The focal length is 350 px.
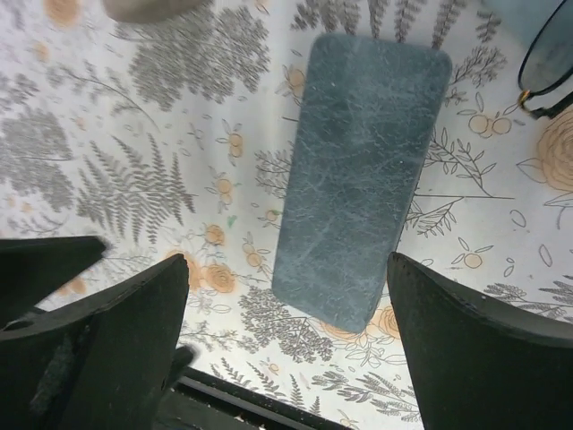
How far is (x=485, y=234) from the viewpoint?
0.638 ft

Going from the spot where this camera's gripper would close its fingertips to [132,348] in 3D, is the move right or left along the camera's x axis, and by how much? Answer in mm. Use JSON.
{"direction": "left", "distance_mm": 42}

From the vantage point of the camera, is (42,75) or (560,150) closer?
(560,150)

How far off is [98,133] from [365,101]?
0.808ft

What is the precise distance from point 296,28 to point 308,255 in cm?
13.3

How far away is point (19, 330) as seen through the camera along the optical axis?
2.83 inches

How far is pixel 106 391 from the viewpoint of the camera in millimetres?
84

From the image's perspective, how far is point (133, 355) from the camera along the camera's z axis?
9.7 cm

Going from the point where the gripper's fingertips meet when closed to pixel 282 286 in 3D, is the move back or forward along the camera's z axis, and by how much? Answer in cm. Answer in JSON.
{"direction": "forward", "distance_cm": 7.6}

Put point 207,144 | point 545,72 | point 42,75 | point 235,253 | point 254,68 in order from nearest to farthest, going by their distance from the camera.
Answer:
point 545,72, point 254,68, point 207,144, point 235,253, point 42,75

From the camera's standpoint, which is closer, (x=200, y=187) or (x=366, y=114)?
(x=366, y=114)

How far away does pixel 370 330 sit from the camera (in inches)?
9.77

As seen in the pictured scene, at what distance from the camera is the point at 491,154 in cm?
18.1

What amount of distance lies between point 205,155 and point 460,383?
222 millimetres

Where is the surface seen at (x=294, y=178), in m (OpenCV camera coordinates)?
(0.002, -0.022, 0.196)

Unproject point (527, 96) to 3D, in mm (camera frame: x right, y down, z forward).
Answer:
(114, -59, 166)

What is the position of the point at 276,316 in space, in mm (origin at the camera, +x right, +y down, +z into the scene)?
(-11, 79, 283)

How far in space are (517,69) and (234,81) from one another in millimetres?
161

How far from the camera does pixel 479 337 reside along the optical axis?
3.03 inches

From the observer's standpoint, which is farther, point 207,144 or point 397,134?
point 207,144

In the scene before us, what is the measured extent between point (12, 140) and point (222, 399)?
13.69 inches

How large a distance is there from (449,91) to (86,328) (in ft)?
0.61

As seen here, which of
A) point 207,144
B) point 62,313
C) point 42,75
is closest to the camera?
point 62,313

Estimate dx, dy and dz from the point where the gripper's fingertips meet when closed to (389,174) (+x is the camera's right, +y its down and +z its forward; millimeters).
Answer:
(51, -41, 23)

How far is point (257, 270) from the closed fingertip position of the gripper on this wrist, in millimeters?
130

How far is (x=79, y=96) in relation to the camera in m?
0.30

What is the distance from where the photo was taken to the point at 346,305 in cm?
20.8
